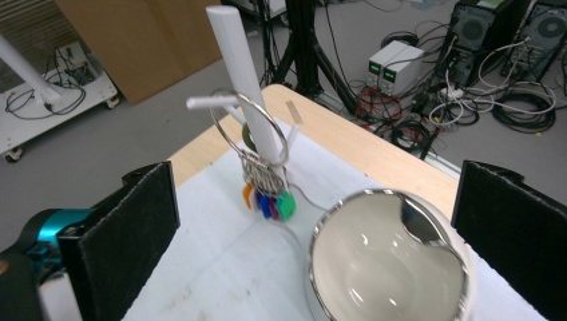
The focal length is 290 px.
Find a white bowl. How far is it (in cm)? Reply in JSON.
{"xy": [384, 277], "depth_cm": 29.4}
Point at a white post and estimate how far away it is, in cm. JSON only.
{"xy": [48, 95], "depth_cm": 168.1}
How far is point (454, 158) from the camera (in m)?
1.142
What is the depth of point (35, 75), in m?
1.610
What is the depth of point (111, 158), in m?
1.449
